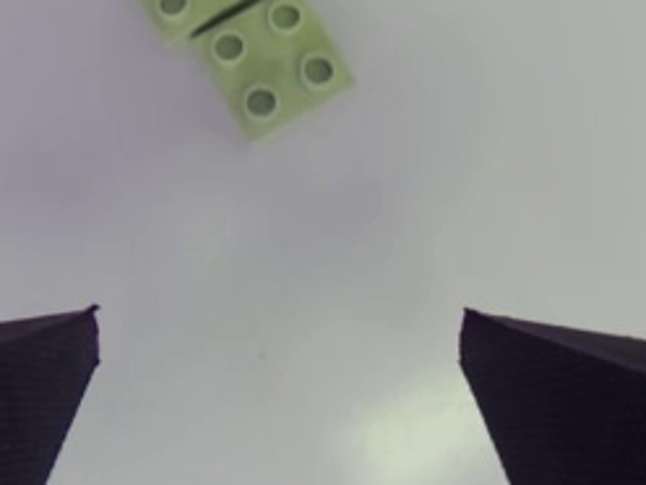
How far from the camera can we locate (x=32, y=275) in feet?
0.52

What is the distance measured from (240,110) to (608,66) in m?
0.12

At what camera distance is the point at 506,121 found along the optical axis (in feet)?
0.55

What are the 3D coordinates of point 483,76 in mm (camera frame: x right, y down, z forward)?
(48, -48, 166)

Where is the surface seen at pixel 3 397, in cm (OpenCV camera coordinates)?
(-4.3, 2.2, 7.1)

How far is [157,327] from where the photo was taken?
164mm

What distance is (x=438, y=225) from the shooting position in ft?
0.56

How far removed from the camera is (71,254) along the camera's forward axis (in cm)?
16.0

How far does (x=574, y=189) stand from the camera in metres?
0.17

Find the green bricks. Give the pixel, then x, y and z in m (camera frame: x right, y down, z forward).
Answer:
(238, 19), at (-0.021, -0.057, 0.143)

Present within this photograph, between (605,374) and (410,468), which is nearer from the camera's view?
(605,374)

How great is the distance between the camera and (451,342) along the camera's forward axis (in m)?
0.17

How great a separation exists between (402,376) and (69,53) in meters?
0.14

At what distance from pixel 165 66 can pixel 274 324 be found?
0.261 feet

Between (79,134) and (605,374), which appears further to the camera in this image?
(79,134)

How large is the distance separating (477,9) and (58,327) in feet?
0.47

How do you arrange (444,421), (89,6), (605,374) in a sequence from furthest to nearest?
(444,421) > (89,6) > (605,374)

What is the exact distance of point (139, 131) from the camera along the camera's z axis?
0.522 ft
